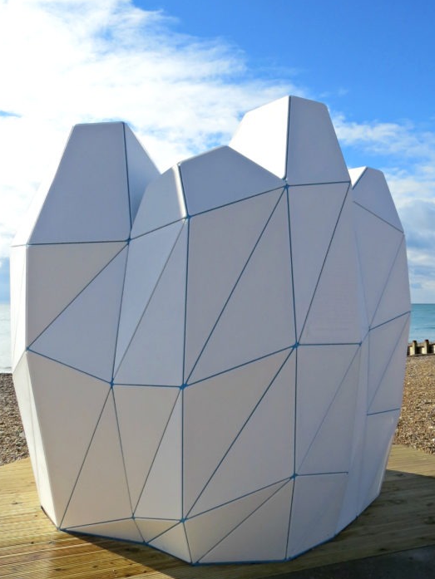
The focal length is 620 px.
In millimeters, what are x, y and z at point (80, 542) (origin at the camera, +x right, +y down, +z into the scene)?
(-1460, 2705, 6721)

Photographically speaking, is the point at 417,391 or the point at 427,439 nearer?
the point at 427,439

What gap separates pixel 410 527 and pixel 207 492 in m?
2.65

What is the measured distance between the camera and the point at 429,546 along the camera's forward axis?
6.40 meters

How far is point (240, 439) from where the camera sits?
580 centimetres

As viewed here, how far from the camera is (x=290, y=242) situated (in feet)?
19.5

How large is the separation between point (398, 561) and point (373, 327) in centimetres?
249

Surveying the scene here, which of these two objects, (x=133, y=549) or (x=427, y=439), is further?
(x=427, y=439)

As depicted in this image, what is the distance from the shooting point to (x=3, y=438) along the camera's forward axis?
13557 millimetres

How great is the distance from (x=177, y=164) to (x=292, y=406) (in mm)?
2605

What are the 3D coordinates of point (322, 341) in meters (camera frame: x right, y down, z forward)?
(1.03, 0.51, 6.00)

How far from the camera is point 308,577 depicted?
18.9 ft

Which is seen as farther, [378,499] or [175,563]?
[378,499]

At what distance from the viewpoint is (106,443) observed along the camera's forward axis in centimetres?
646

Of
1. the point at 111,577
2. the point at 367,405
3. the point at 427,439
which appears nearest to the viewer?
the point at 111,577

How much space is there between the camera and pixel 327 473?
20.5ft

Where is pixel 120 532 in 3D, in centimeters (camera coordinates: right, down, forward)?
(-103, 261, 669)

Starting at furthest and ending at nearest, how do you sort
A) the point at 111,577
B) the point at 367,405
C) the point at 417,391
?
1. the point at 417,391
2. the point at 367,405
3. the point at 111,577

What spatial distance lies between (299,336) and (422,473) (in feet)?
14.6

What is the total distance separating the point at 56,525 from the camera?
7091 mm

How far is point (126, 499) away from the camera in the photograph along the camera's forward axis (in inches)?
256

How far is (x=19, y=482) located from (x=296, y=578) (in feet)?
15.7

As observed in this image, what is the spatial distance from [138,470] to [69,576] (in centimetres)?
112
